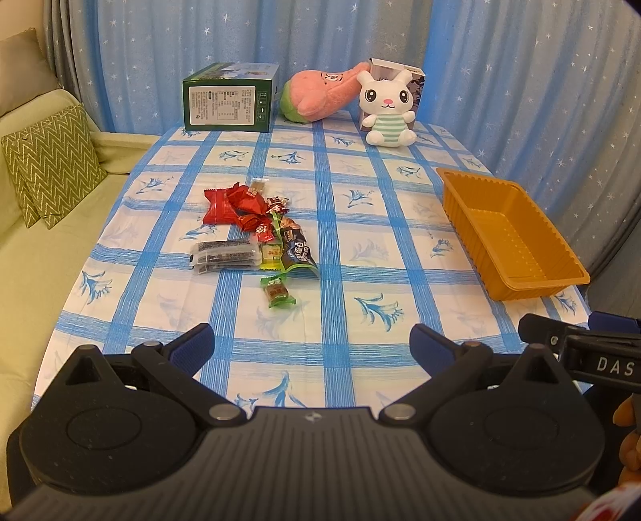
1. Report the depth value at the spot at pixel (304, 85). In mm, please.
Roughly 643 mm
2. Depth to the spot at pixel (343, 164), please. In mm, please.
Roughly 569 mm
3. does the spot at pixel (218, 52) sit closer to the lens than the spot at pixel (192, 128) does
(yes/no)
No
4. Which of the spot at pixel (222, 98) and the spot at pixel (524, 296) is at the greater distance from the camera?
The spot at pixel (222, 98)
